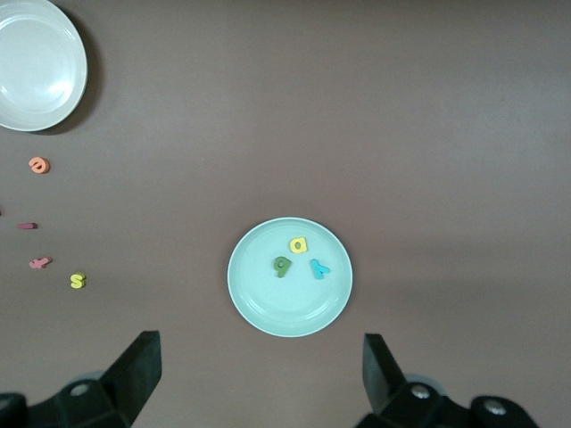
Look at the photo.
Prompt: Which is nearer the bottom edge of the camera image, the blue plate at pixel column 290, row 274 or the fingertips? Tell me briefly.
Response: The fingertips are nearer the bottom of the camera image than the blue plate at pixel column 290, row 274.

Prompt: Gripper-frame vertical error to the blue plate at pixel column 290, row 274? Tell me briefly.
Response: You'd move 8.4 cm down.

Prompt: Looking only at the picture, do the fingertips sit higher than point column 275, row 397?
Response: Yes.

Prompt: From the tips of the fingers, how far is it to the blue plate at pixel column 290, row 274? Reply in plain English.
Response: About 40.7 cm from the blue plate at pixel column 290, row 274.

